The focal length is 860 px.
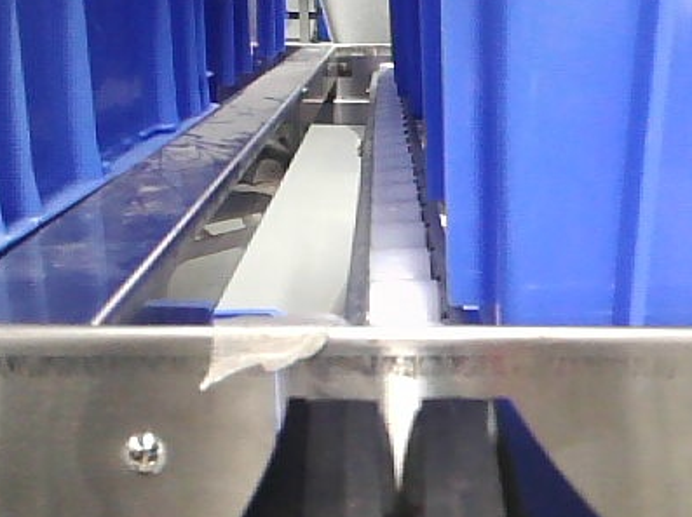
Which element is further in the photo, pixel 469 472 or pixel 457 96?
pixel 457 96

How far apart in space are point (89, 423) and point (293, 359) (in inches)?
1.85

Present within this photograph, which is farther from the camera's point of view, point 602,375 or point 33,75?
point 33,75

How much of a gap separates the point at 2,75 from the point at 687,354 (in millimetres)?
223

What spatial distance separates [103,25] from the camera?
39.3 centimetres

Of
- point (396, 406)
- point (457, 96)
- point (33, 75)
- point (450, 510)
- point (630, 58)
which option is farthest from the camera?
point (33, 75)

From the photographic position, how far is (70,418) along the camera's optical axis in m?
0.198

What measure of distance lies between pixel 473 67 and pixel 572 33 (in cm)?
3.6

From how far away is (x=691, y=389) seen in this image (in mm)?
196

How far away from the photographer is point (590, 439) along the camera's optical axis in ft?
0.643

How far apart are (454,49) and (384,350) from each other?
8.3cm

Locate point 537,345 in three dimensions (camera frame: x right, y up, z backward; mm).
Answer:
(44, -20, -197)

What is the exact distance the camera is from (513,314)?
0.213 meters

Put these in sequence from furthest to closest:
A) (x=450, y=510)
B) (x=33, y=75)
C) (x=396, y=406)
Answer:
(x=33, y=75) > (x=396, y=406) > (x=450, y=510)

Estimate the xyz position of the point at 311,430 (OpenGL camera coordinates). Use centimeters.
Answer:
(-0.4, -2.0, -10.0)

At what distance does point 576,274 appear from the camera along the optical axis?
20.7 centimetres

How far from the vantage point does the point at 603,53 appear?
0.186 metres

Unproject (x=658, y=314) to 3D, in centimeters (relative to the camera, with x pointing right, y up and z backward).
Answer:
(7.5, -1.3, -20.4)

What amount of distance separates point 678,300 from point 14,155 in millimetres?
210

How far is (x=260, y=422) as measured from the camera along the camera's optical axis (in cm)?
19.9

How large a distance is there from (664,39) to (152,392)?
0.141m

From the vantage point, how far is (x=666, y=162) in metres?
0.199

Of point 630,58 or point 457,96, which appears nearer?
point 630,58
